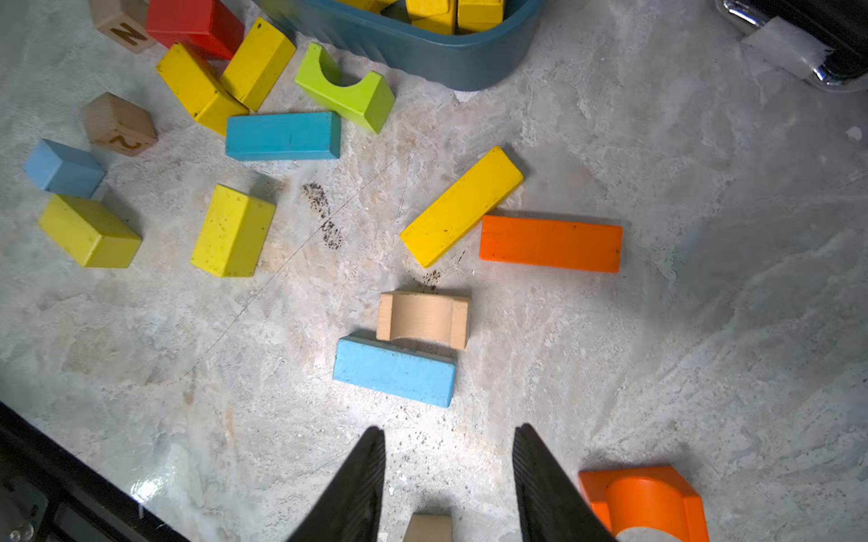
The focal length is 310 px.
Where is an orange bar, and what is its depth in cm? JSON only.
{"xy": [550, 243], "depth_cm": 20.2}
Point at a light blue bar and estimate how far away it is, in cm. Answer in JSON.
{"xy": [394, 371], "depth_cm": 21.4}
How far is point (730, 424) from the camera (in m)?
0.20
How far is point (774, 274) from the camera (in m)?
0.20
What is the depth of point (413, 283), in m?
0.23
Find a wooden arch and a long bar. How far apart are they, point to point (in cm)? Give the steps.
Wooden arch: pixel (423, 319), depth ~ 21.7 cm
Long bar: pixel (461, 207), depth ~ 21.2 cm
Offset across the image ~ 7.8 cm
Depth offset = 21.7 - 21.2 = 0.5 cm
Straight-line distance = sqrt(offset across the image**2 + depth offset**2) = sqrt(7.8**2 + 0.5**2) = 7.8 cm
